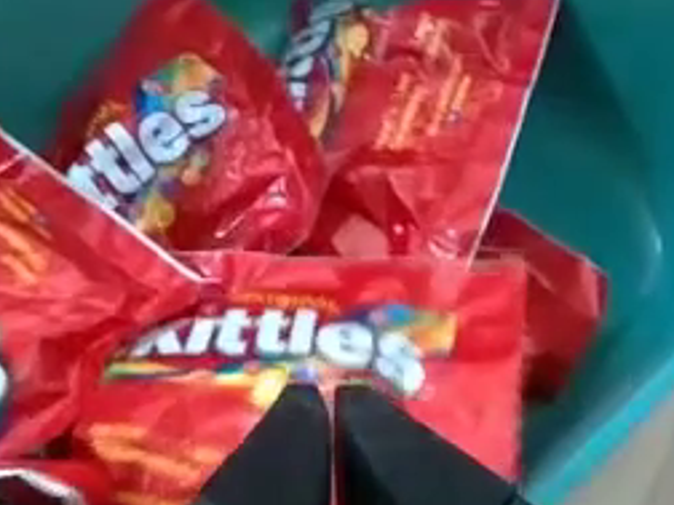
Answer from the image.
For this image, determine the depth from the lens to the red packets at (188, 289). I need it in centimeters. 14.5 cm, roughly.
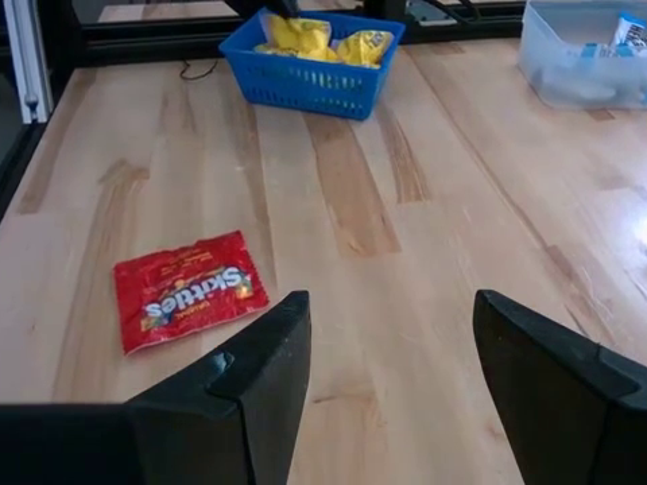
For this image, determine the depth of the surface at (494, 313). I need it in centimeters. 9.5 cm, roughly.
